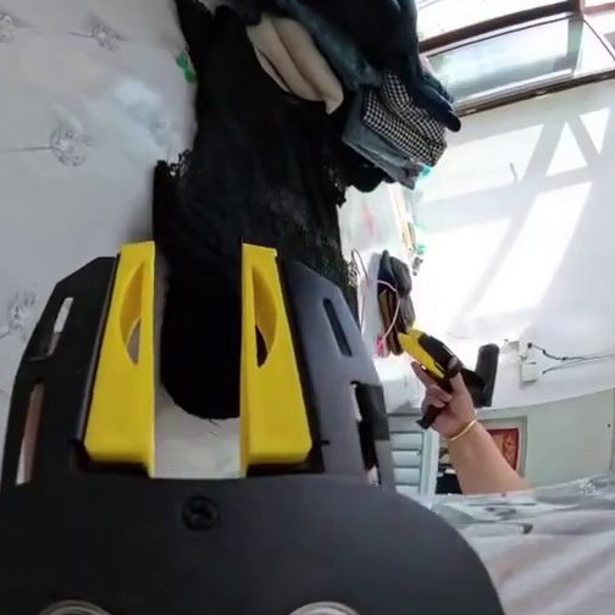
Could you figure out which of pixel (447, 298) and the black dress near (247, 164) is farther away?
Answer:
It's pixel (447, 298).
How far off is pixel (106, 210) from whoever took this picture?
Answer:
Estimated at 23.3 centimeters.
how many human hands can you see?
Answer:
There is one hand in view.
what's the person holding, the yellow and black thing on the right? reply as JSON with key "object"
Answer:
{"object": "handheld gripper device"}
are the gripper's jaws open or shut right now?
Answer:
open
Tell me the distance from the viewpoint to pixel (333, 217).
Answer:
Approximately 67.5 centimeters.
